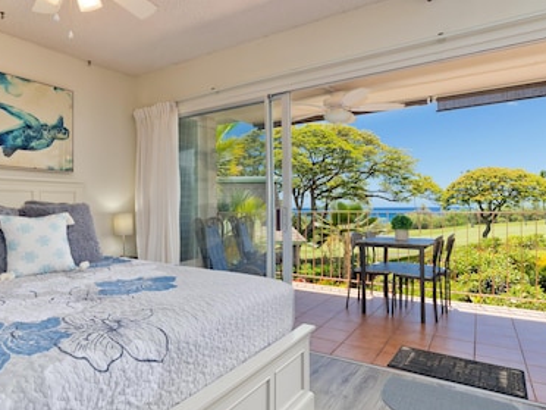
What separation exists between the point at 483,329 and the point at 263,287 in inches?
105

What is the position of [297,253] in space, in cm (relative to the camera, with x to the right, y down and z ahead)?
(31, 71, 542)

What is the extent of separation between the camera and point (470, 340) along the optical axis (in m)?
3.26

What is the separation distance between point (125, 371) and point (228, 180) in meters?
2.63

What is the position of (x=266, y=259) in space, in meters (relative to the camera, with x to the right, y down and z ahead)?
(-0.08, 0.48, 3.28)

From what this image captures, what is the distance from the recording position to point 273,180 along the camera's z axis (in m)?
3.26

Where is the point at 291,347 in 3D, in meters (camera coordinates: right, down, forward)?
(0.08, 0.71, 1.84)

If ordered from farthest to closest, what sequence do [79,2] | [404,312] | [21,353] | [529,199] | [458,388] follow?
[529,199], [404,312], [458,388], [79,2], [21,353]

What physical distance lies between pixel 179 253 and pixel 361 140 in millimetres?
4686

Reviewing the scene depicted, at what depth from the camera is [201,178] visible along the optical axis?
372cm

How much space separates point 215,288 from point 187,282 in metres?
0.21

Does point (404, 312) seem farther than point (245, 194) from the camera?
Yes

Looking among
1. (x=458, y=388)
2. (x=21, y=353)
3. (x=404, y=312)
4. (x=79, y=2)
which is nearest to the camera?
(x=21, y=353)

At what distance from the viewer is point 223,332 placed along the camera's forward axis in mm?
1435

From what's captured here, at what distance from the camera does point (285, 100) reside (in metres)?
3.22

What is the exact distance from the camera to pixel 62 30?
2.87m

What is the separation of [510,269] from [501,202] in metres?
1.83

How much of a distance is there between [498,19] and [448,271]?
2.55 meters

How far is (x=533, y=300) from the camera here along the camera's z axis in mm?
4362

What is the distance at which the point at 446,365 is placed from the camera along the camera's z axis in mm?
2721

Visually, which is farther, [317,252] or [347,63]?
[317,252]

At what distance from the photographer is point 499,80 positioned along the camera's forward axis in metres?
4.63
